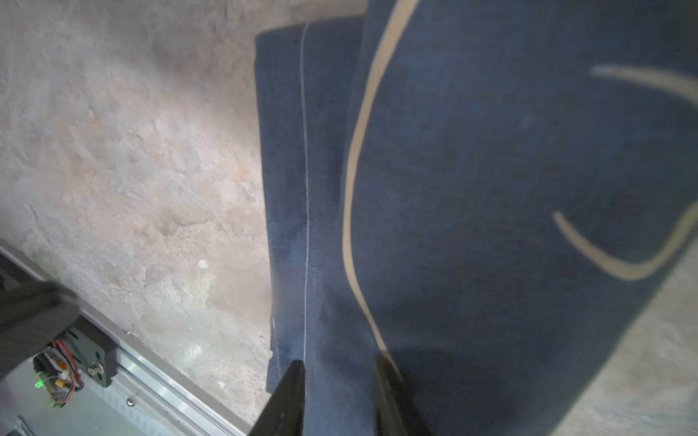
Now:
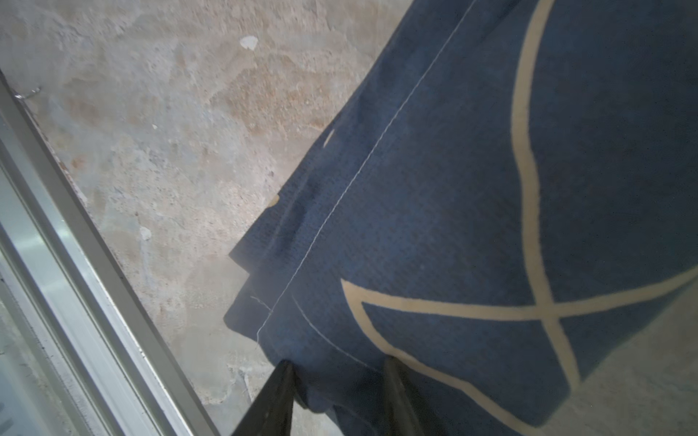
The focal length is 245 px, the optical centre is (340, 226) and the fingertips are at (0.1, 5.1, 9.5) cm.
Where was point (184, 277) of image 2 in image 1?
[253, 402]
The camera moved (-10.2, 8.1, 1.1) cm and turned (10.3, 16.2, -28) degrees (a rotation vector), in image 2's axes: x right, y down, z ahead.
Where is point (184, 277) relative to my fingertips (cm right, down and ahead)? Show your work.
Same point in image 1: (253, 402)
Lens distortion: small, but non-square pixels can throw off triangulation
Depth by eye ≈ 13.9 cm
Right of the camera ≈ -8.8 cm
Down from the camera ≈ 2.7 cm
Offset = (right, down, depth) − fingertips = (-8.8, 2.7, 13.9) − (0.1, 5.1, 9.5) = (-8.9, -2.4, 4.4) cm
Between the fingers? no
